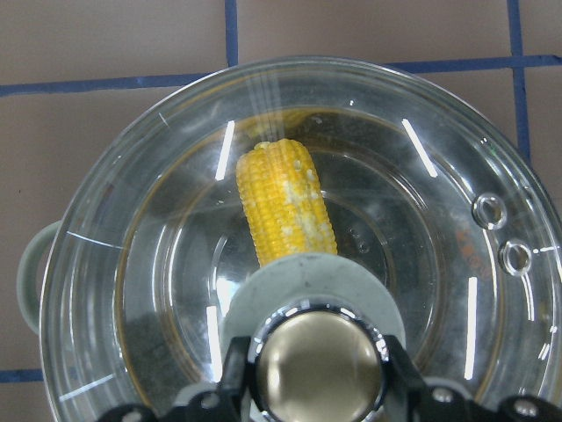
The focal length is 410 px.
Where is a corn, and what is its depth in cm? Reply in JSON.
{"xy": [285, 213], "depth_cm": 24.0}
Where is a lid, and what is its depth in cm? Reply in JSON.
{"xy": [435, 206], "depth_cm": 24.1}
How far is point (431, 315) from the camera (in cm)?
26.4
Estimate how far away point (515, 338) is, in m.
0.203
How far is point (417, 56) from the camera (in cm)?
34.0
